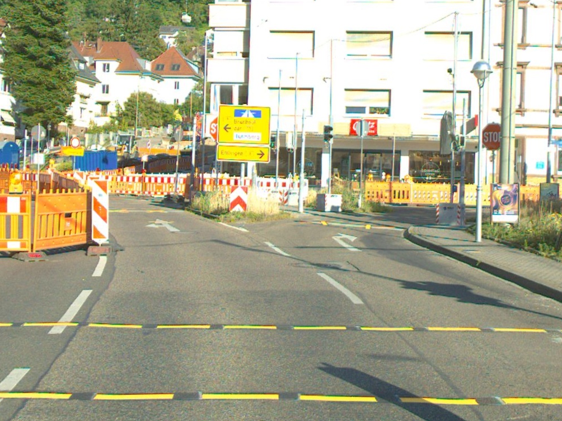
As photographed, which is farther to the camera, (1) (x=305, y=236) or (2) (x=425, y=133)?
(2) (x=425, y=133)

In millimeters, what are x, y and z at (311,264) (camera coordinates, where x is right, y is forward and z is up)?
(501, 14989, -856)

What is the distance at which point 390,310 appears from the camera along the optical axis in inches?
401

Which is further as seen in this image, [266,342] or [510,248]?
[510,248]

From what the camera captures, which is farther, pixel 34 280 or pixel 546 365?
pixel 34 280

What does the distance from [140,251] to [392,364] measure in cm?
1030

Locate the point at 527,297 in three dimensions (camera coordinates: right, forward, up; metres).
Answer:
(3.13, 11.59, -1.05)

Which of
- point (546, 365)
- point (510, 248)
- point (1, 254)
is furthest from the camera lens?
point (510, 248)

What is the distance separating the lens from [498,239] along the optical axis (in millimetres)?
19575

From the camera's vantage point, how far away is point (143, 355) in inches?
296

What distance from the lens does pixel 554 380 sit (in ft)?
22.7

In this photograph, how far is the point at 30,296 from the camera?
10.8m

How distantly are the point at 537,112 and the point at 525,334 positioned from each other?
40841 mm

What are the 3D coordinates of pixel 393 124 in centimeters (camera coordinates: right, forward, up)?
(587, 4708, 426)

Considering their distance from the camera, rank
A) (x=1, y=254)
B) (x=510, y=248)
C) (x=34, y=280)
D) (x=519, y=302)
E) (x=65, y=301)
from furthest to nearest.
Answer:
(x=510, y=248)
(x=1, y=254)
(x=34, y=280)
(x=519, y=302)
(x=65, y=301)

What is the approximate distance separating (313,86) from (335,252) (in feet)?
107

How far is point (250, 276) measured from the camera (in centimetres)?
1311

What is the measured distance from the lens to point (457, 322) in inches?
372

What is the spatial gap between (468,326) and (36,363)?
172 inches

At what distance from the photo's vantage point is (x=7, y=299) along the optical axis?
10.5 metres

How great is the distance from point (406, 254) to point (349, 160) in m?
31.8

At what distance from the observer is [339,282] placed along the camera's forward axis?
1253 cm

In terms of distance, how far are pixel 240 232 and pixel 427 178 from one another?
28.2m
